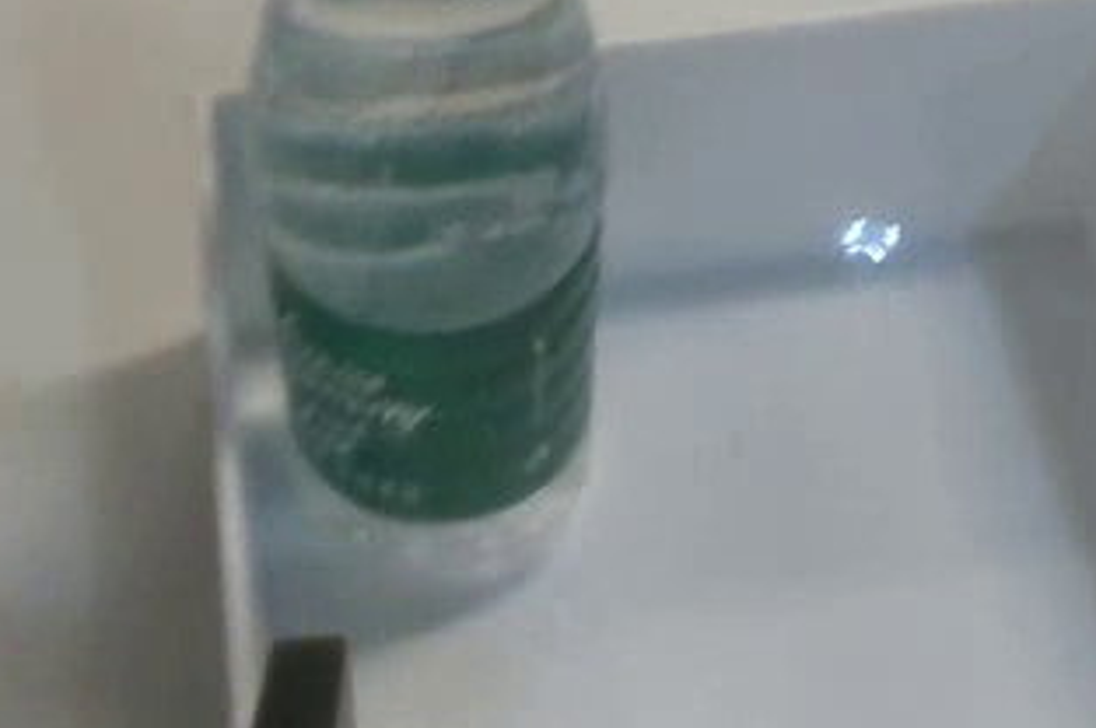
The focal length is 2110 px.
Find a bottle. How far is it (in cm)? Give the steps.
Location: (425, 82)
Edge pixels: (253, 152), (600, 152)
Apparent span = 600 − 253 = 347 px
Actual span ≈ 5.7 cm
Distance = focal length × actual span ÷ apparent span = 2110 × 5.7 ÷ 347 = 34.7 cm
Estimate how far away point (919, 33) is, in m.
0.42
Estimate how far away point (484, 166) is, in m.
0.33
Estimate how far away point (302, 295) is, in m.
0.36
